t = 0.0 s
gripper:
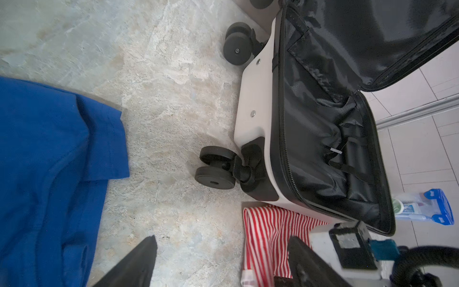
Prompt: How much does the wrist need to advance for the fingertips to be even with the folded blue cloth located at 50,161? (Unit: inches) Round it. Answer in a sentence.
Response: The remaining forward travel before the fingers are even with the folded blue cloth located at 50,161 is 3 inches.

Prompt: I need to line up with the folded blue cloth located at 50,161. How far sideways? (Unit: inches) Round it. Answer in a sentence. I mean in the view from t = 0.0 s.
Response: The off-center distance of the folded blue cloth located at 50,161 from the gripper centerline is 6 inches to the left.

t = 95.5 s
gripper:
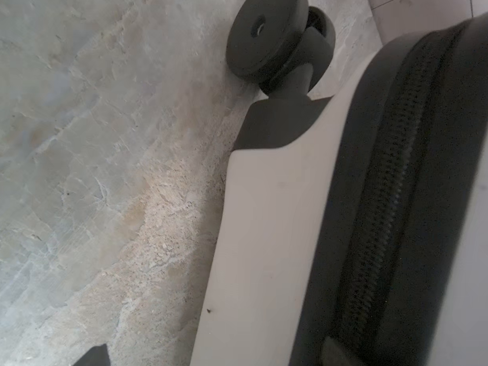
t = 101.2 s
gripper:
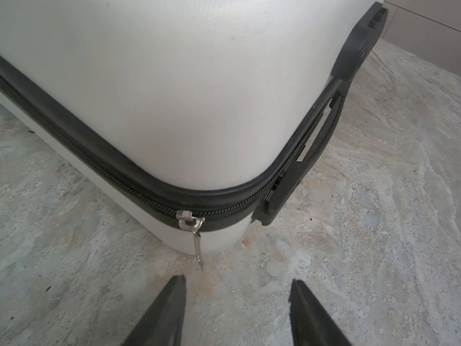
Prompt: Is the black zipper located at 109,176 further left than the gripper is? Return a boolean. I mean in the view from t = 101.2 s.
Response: true

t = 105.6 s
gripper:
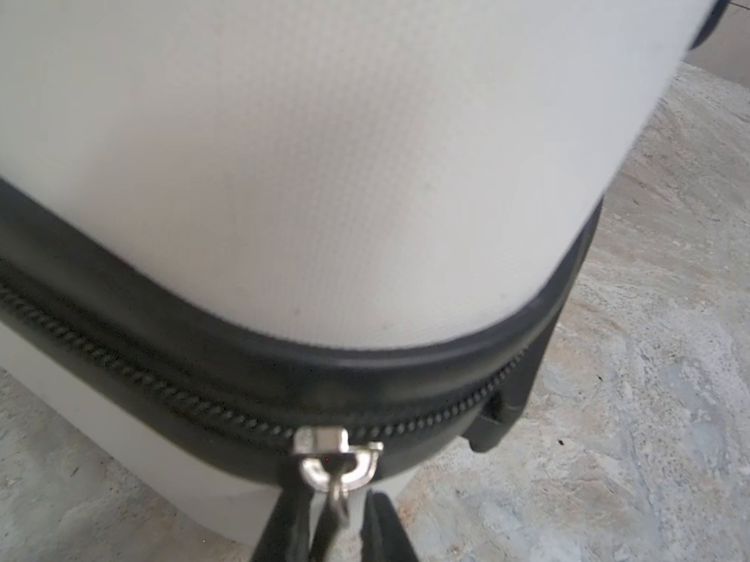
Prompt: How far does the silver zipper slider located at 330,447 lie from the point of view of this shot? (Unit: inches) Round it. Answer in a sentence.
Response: From where the picture was taken, the silver zipper slider located at 330,447 is about 3 inches away.

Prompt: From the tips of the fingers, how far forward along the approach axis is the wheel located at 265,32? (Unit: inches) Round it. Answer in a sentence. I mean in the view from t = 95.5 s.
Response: Depth-wise, along the approach, the wheel located at 265,32 lies in front of the fingers by 5 inches.

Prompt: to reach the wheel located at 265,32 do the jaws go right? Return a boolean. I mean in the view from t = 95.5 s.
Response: true

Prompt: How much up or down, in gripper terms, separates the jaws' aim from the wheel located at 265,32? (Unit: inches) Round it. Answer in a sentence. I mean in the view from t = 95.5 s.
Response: The up/down offset of the wheel located at 265,32 from the tool axis, in the end effector's frame, is 4 inches up.

